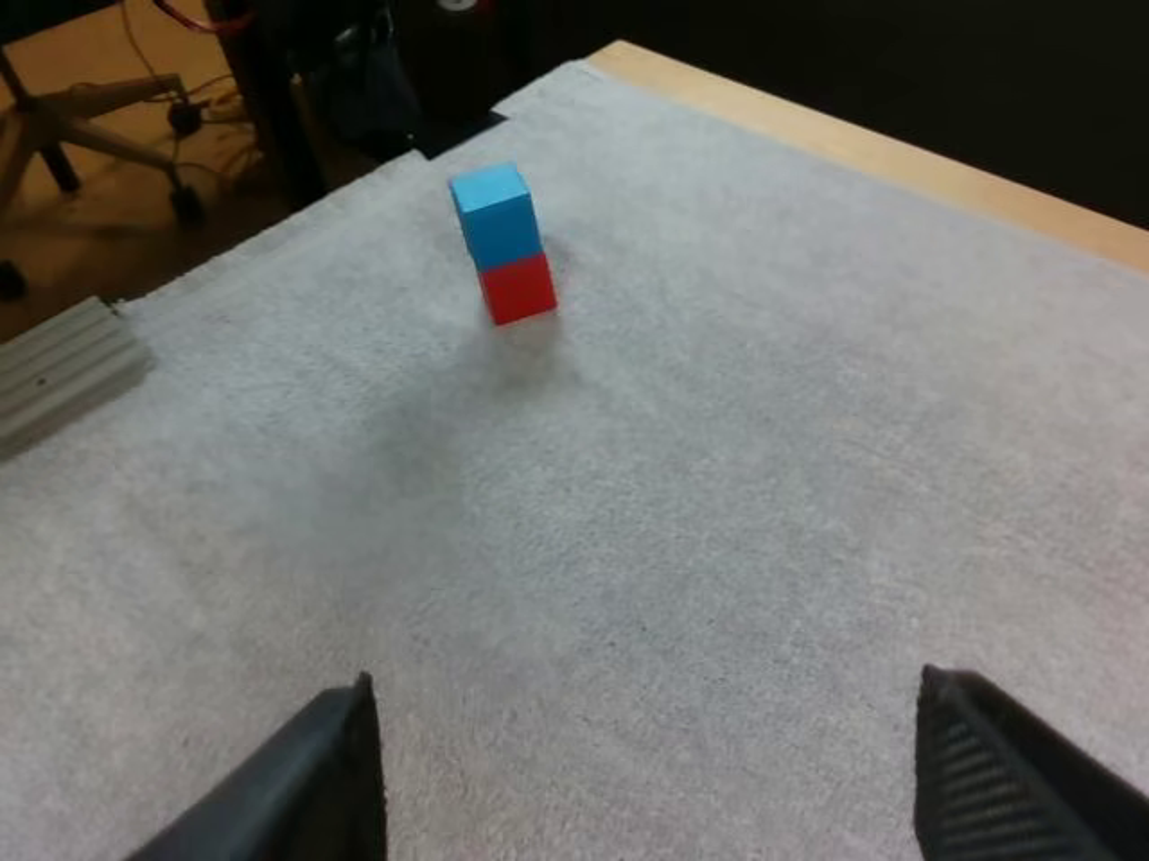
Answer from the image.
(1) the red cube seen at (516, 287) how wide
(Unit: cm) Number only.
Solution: 3.8
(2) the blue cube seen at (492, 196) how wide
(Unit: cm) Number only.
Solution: 4.0
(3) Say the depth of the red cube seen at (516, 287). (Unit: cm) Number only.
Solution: 62.8
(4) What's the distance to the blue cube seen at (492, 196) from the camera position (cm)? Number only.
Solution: 59.2
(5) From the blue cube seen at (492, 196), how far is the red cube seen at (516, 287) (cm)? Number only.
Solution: 5.8
